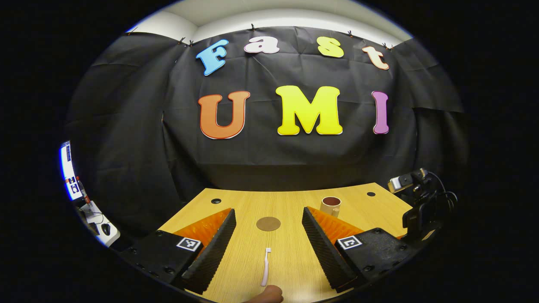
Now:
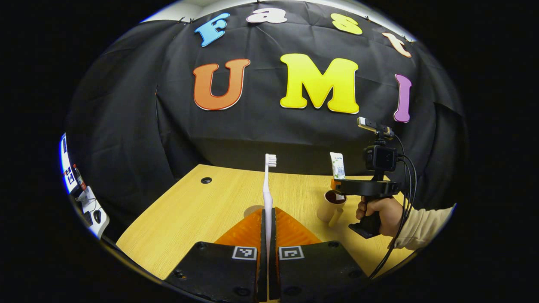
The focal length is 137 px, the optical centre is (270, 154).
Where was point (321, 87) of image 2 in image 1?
[310, 115]
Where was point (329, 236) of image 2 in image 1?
hidden
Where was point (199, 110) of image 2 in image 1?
[206, 138]
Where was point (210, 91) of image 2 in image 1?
[216, 121]
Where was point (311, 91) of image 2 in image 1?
[302, 119]
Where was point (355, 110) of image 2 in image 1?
[339, 130]
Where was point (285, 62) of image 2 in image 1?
[279, 95]
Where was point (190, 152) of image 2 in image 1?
[197, 177]
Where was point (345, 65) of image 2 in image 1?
[328, 92]
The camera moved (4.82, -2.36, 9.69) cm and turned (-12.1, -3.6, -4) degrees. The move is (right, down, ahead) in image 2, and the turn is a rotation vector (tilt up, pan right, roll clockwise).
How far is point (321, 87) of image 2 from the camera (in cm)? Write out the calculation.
In image 1: (310, 115)
Lens distortion: too large to triangulate
Depth ≈ 47.9 cm
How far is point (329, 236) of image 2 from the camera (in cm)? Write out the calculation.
In image 1: hidden, so can't triangulate
Depth ≈ 29.7 cm
